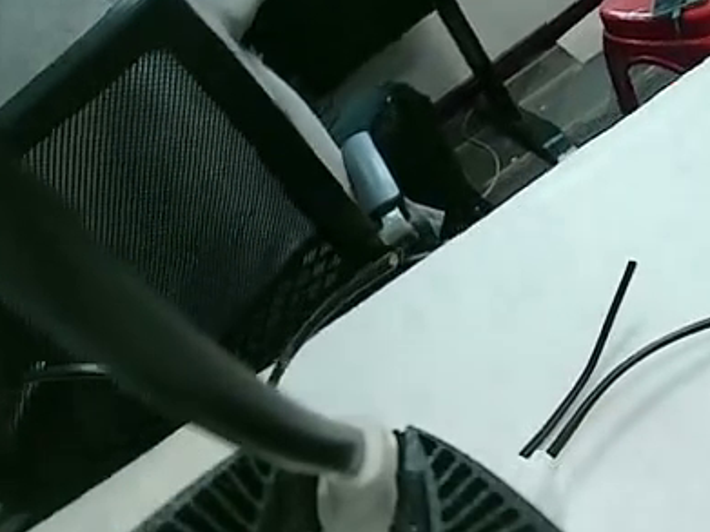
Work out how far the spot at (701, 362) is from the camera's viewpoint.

297 mm.

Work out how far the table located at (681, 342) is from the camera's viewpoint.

308 mm.

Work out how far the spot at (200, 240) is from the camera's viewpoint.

683 mm.

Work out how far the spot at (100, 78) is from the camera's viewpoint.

575 mm.

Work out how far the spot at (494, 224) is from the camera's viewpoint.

434 mm.

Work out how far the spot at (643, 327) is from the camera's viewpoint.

325 mm.

